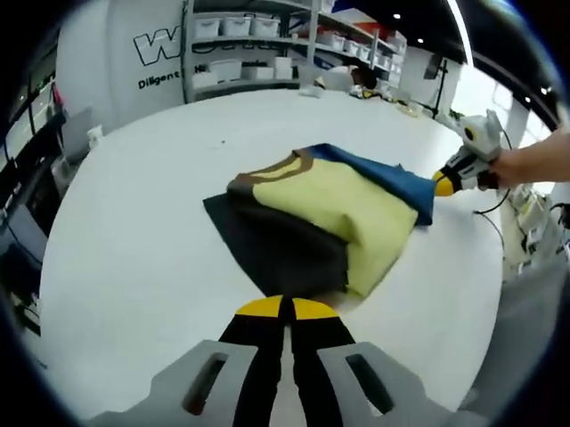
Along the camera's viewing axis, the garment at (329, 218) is 19 cm out.
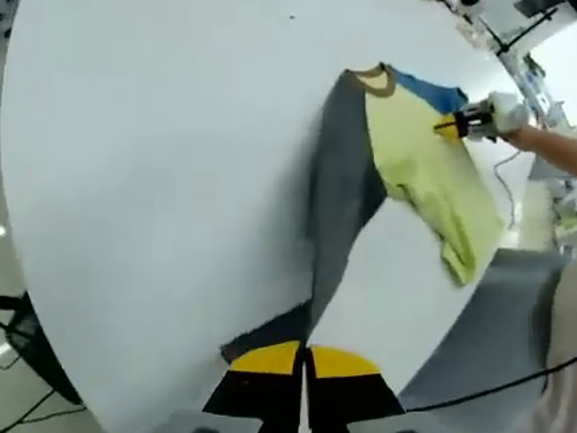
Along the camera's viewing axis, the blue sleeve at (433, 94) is 55 cm out.
